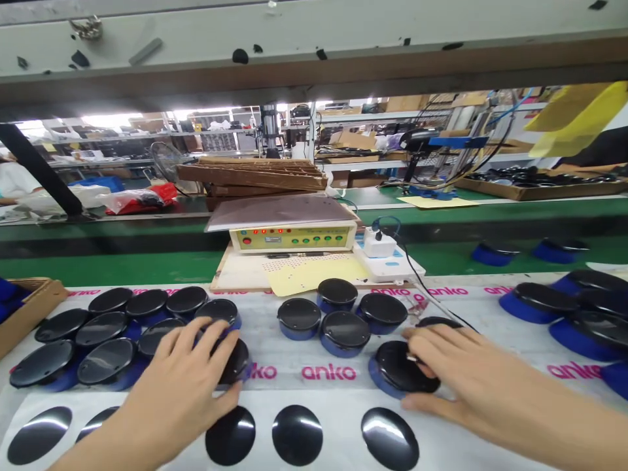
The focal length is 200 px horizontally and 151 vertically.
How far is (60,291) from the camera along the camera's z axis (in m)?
0.30

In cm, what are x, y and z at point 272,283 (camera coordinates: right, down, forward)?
(-7.7, 11.7, 36.9)

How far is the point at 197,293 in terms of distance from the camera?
295 millimetres

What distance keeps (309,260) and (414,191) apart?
2.462ft

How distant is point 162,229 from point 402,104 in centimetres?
211.3

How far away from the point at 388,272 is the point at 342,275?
7.9 centimetres

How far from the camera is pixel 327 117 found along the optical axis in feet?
5.39

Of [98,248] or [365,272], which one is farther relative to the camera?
[98,248]

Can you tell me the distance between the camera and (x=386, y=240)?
399mm

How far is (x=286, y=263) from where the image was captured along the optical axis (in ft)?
1.41

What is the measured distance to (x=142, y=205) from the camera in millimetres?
704

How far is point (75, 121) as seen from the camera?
9.828ft

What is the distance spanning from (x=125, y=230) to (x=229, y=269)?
2.346ft

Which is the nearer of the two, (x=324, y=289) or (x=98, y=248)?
(x=324, y=289)

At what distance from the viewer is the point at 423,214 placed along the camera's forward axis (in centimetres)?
79.9

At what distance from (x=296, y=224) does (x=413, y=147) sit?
1170 mm

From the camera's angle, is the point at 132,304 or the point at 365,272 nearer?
the point at 132,304

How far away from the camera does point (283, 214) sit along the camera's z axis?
1.472ft

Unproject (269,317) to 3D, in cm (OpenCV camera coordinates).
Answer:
(-7.2, 17.4, 32.2)

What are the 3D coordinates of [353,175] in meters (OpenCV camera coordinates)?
(0.466, -0.983, 2.651)

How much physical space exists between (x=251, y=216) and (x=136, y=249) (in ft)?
2.53
